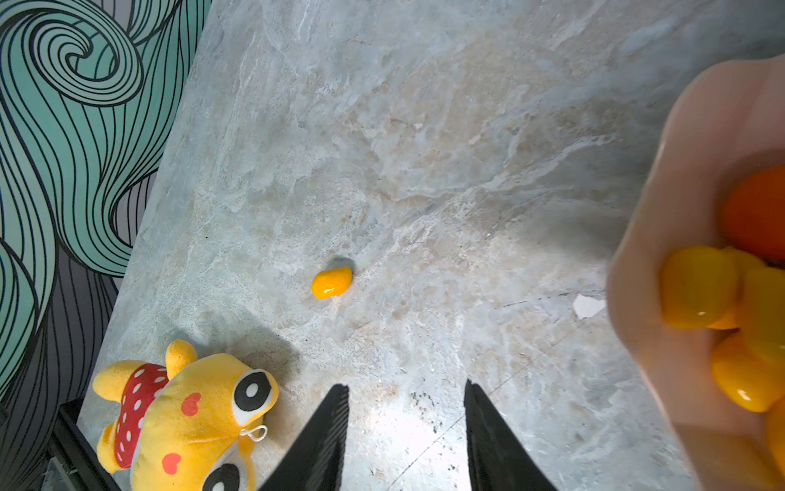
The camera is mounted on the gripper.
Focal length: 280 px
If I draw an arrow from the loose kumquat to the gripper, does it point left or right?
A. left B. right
B. right
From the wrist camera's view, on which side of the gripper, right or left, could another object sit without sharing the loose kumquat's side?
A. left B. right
B. right
